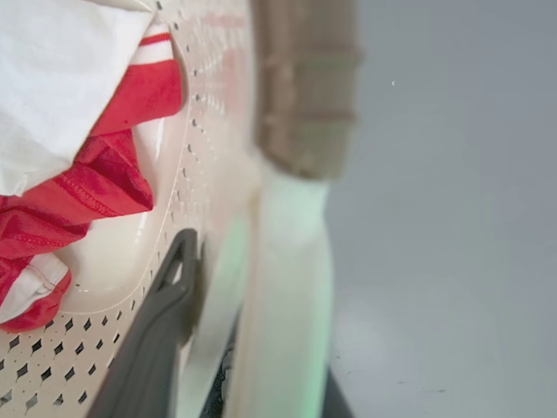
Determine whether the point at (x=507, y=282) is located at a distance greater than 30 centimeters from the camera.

Yes

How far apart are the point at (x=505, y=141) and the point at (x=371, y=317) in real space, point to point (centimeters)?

It comes to 25.6 centimeters.

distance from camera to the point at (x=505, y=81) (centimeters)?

Somewhere near 38.2 centimeters.

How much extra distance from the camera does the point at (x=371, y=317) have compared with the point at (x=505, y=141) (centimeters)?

Estimated 9.1 centimeters.

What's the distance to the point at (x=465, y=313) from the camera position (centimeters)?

Roughly 51.7 centimeters.

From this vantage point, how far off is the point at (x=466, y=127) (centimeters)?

Depth: 39.7 centimeters.

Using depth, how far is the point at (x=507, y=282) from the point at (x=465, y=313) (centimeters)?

My estimate is 6.3 centimeters.

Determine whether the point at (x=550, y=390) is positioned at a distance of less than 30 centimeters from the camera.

No

